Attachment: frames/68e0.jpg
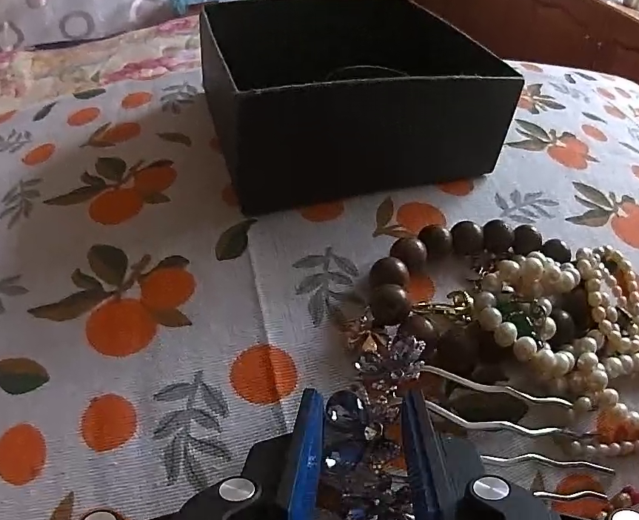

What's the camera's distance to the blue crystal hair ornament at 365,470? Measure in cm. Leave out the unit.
11.2
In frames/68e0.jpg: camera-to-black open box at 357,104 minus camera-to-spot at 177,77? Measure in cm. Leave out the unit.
-11.3
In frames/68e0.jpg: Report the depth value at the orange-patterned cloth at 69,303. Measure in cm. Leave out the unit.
15.3
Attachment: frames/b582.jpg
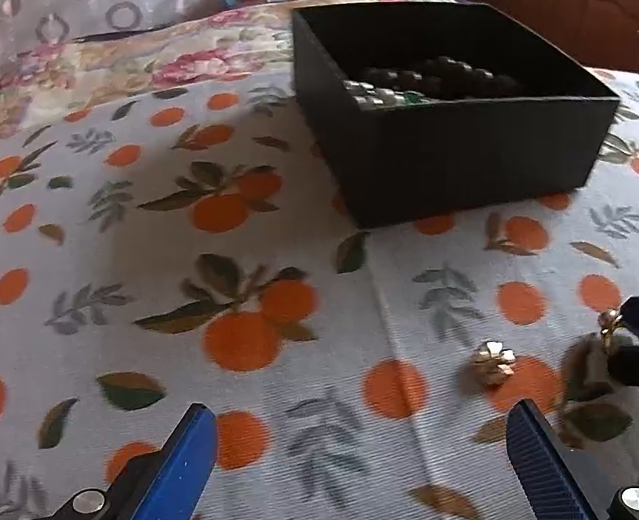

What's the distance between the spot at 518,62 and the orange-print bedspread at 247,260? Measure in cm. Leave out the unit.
18.9
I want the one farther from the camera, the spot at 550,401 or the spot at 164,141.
spot at 164,141
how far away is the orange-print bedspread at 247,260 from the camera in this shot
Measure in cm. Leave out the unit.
17.9
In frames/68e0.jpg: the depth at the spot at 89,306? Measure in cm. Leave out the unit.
15.2
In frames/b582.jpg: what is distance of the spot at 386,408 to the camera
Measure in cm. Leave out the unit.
13.6
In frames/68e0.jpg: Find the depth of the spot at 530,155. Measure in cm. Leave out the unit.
23.6
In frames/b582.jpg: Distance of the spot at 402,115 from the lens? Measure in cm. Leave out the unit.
14.8
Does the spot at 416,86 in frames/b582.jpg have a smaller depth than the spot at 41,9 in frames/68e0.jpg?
Yes
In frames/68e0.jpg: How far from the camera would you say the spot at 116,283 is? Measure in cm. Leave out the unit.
16.0
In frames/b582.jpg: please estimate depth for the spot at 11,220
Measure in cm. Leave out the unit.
20.4
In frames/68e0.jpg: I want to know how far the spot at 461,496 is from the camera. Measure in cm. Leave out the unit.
7.4
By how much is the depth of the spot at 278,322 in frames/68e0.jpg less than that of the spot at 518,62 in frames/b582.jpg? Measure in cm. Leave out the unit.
7.7
